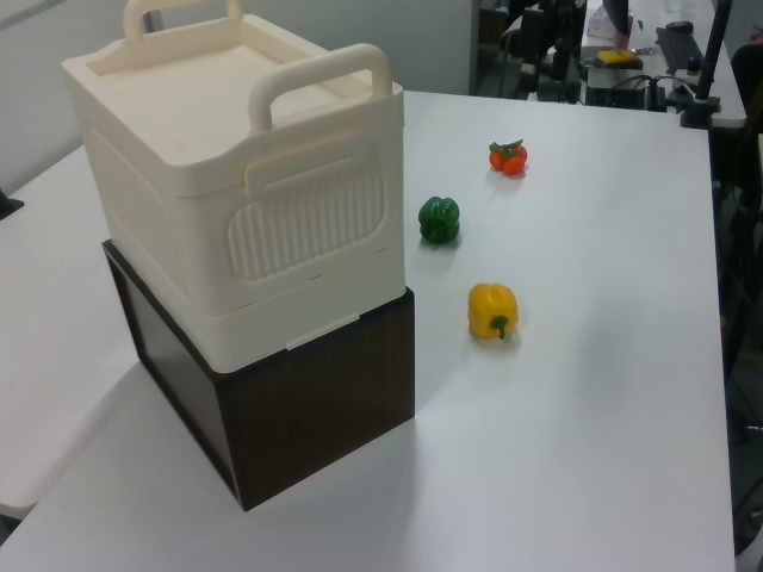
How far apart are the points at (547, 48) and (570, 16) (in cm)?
6.1
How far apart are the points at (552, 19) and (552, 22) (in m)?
0.003
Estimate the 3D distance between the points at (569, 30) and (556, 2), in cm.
5.8
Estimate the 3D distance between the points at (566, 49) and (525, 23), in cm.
12.4
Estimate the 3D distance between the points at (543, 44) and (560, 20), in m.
0.04
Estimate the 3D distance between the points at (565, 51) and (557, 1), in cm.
10.9
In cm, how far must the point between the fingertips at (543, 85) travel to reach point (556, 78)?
4.4
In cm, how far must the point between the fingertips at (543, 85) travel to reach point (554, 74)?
4.5
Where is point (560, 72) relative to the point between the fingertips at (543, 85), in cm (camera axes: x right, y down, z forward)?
3.0, -2.5, 2.3
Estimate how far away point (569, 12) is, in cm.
96.0
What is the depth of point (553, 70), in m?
1.03
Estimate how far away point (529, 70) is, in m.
0.95
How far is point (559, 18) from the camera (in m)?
0.94
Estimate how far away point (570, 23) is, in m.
0.96
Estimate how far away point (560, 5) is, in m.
0.93
